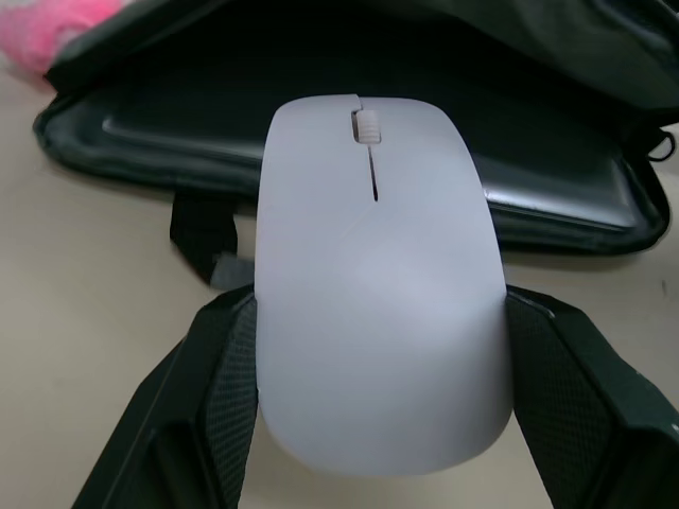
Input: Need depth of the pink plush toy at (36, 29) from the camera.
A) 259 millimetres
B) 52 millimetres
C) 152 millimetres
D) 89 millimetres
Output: A
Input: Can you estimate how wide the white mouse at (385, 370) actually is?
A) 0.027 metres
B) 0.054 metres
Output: B
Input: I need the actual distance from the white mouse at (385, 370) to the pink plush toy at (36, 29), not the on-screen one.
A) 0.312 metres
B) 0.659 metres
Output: A
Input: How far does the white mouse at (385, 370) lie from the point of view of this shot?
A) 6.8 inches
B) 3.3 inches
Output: B
